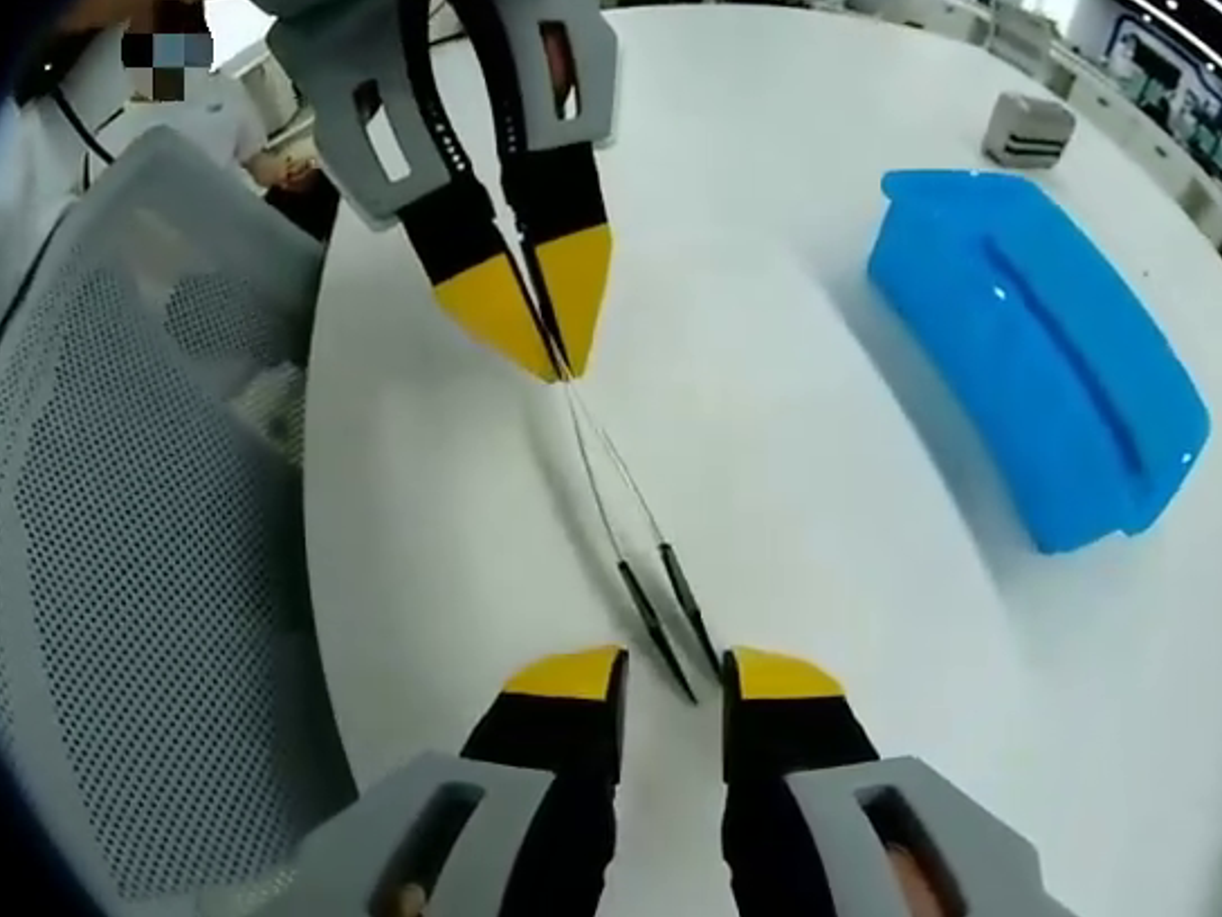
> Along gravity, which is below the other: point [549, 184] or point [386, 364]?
Point [386, 364]
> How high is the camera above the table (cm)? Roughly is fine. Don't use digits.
Fourteen centimetres
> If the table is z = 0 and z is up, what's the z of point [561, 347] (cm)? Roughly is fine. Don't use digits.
Four centimetres
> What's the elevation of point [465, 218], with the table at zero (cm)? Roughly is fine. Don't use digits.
Eight centimetres
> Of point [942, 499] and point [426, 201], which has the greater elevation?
Point [426, 201]
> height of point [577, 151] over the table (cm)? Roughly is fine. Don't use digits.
Nine centimetres
